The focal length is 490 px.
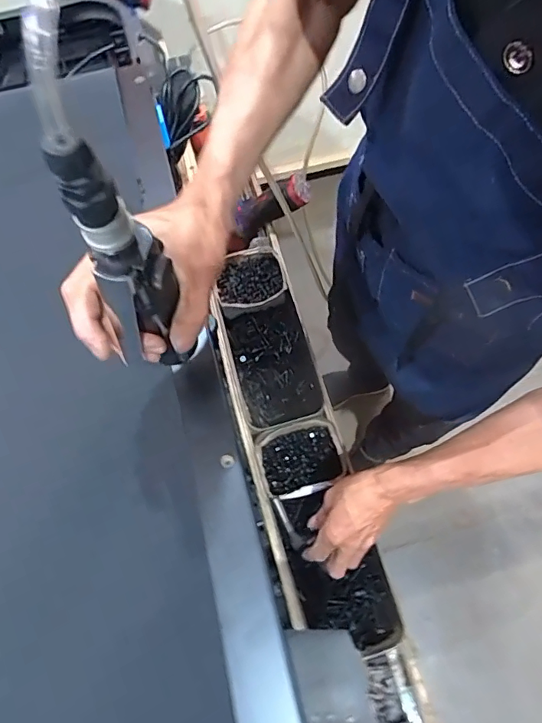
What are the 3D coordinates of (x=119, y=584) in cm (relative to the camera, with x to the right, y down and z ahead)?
(-15.3, 22.5, 49.3)

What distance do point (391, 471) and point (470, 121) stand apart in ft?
1.22

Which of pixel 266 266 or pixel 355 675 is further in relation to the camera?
pixel 266 266

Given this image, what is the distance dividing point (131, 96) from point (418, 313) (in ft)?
1.61

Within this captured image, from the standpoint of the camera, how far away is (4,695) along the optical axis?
1.373 feet

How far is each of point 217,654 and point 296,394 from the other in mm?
433

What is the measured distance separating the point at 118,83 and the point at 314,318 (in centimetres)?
94.9

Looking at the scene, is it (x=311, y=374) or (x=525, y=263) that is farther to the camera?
(x=311, y=374)

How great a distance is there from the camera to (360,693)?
0.42m

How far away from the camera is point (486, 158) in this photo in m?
0.29

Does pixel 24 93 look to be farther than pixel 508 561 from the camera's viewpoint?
No

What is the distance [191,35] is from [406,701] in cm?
134.2

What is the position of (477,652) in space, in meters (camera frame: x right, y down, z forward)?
(0.506, 0.714, 1.196)

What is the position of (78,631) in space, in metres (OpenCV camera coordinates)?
(-0.182, 0.255, 0.461)

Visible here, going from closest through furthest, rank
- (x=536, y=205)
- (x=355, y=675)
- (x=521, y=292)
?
(x=536, y=205)
(x=521, y=292)
(x=355, y=675)

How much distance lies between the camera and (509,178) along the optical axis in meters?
0.29

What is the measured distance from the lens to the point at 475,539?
126.2cm

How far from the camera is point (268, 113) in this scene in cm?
38.9

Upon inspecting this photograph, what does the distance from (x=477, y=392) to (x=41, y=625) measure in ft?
1.90

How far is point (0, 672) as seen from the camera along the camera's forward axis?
1.412 ft

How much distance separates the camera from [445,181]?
1.094 feet

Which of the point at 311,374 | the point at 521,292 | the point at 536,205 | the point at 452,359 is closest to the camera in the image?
the point at 536,205

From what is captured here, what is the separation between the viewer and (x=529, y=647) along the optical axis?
1.21 meters
